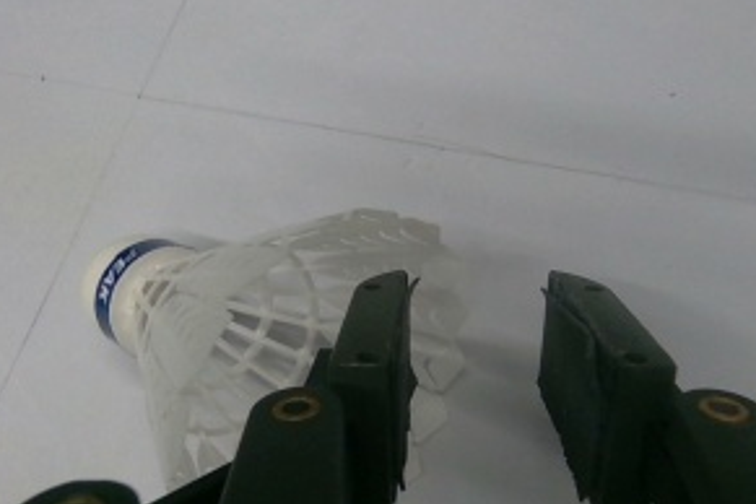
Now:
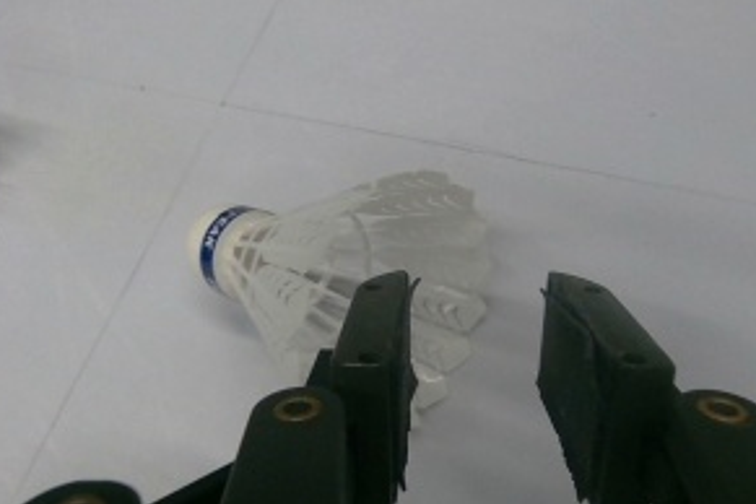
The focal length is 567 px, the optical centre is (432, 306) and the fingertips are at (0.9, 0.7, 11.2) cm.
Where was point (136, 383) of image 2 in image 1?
[42, 455]
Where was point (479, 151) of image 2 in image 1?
[453, 148]
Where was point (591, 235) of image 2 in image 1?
[594, 248]
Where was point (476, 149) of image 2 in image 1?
[450, 145]
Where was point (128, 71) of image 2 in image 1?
[26, 56]
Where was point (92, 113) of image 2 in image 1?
out of view
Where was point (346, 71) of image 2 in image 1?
[289, 49]
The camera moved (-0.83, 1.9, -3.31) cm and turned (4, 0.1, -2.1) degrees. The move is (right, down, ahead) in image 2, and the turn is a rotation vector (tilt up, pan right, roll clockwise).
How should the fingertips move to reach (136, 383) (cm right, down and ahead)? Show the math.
Match in image 1: (42, 455)
Lens distortion: small
With the camera's turn undone = (42, 455) rotated by (-4, -0.1, 2.1) degrees = (27, 484)
Disparity in x = 27 - 136 = -109 px
Pixels from centre = 27 - 432 = -405 px
Depth = (focal length * move right - pixels from centre * move ahead) / disparity = (567 * (-0.83) - (-405) * (-3.31)) / (-109) = (-470.61 - 1340.55) / (-109) = -1811.16 / (-109) = 16.6 cm
Right of the camera = (x - centre x) * depth / focal length = (136 - 432) * 16.6 / 567 = -8.7 cm
Down from the camera = (y - centre y) * depth / focal length = (383 - 306) * 16.6 / 567 = 2.3 cm
From the fingertips = (right, down, depth) - fingertips = (-8.7, 2.3, 16.6) - (0.9, 0.7, 11.2) = (-9.6, 1.6, 5.4) cm
Between the fingers? no
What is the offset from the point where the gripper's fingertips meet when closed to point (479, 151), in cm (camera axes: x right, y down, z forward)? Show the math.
Match in image 1: (453, 148)
Lens distortion: small
With the camera's turn undone = (453, 148) rotated by (-4, -0.1, 2.1) degrees = (457, 191)
Disparity in y = 191 - 151 = 40 px
Pixels from centre = 191 - 306 = -115 px
Depth = (focal length * move down - pixels from centre * move ahead) / disparity = (567 * 1.9 - (-115) * (-3.31)) / 40 = (1077.3 - 380.65) / 40 = 696.65 / 40 = 17.4 cm
Right of the camera = (x - centre x) * depth / focal length = (479 - 432) * 17.4 / 567 = 1.4 cm
Down from the camera = (y - centre y) * depth / focal length = (151 - 306) * 17.4 / 567 = -4.8 cm
From the fingertips = (right, down, depth) - fingertips = (1.4, -4.8, 17.4) - (0.9, 0.7, 11.2) = (0.5, -5.5, 6.2) cm
Between the fingers? no
